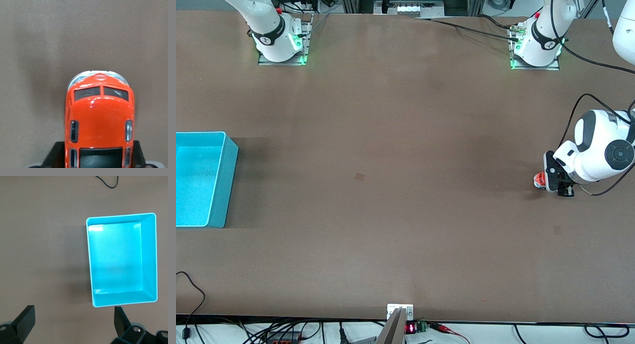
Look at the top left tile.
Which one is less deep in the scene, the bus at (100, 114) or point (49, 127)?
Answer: the bus at (100, 114)
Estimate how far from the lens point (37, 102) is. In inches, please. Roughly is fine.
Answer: 7 inches
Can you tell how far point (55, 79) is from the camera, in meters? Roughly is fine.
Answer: 0.17 meters
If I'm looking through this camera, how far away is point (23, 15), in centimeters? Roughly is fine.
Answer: 17 centimeters
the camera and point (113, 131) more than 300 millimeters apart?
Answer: no
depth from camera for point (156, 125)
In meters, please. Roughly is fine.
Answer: 0.18 meters
